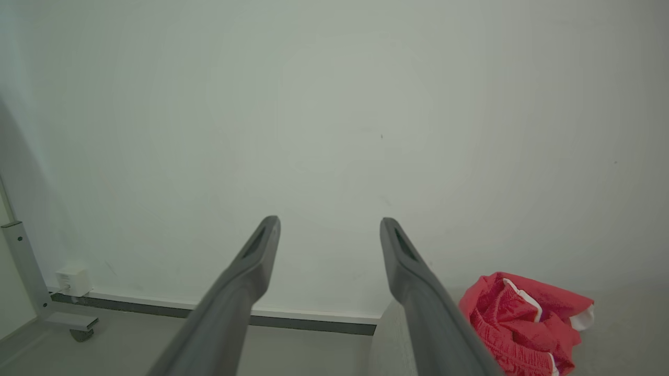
At what distance from the camera does the point at (598, 331) appear?
Options: 300 millimetres | 65 millimetres | 140 millimetres | 30 millimetres
Answer: 300 millimetres
Say the depth of the point at (264, 32).
Options: 560 millimetres | 825 millimetres
Answer: 560 millimetres
For the point at (315, 116) and the point at (143, 354), which is farther from the camera?
Options: the point at (143, 354) | the point at (315, 116)
Answer: the point at (143, 354)
what's the real distance the point at (246, 26) to the point at (264, 32)
Options: 10 millimetres | 88 millimetres | 21 millimetres | 43 millimetres
Answer: 43 millimetres
Is the gap between the camera and the point at (246, 26) smaller than 200 millimetres?
Options: Yes | No
Answer: No
Need depth of the point at (163, 56) from the camera.
Options: 602 millimetres | 287 millimetres
Answer: 602 millimetres
